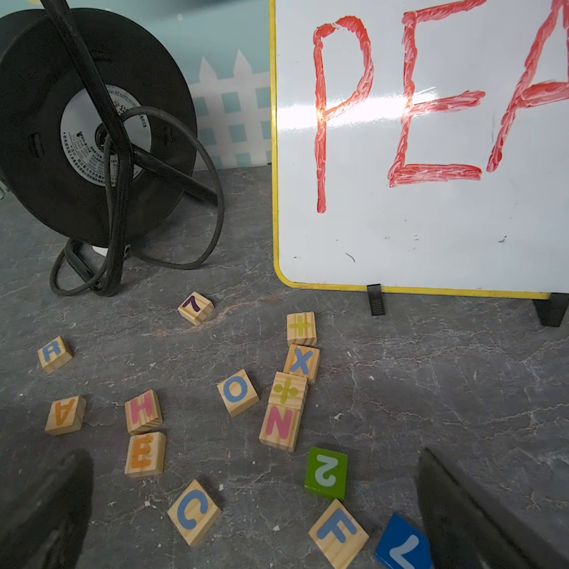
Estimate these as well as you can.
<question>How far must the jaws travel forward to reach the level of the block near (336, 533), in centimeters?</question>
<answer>~7.3 centimeters</answer>
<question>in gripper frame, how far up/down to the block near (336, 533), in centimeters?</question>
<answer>down 15.9 centimeters</answer>
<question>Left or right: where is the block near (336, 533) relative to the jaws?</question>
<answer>right</answer>
